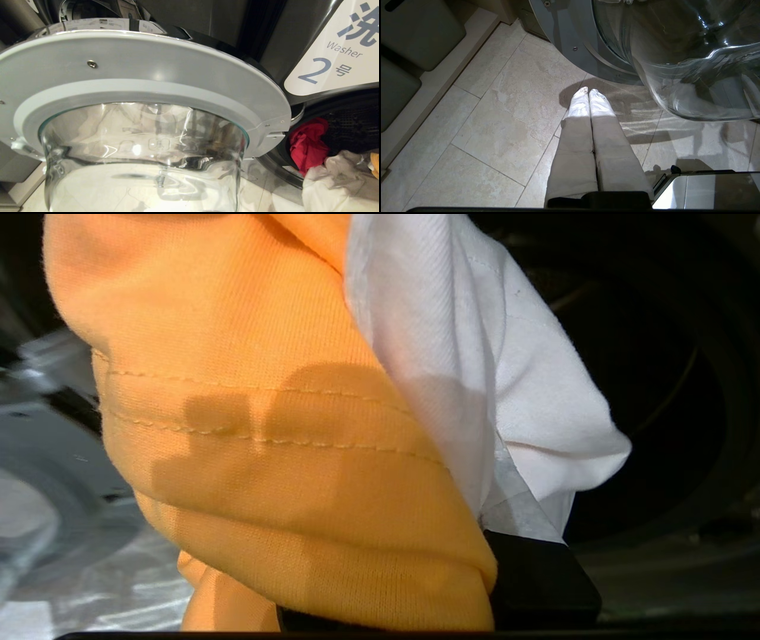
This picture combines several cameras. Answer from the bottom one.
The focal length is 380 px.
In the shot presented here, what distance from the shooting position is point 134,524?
416 millimetres

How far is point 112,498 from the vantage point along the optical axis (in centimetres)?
36.7

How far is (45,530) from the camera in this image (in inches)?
15.44

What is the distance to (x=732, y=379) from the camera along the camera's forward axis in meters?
0.185
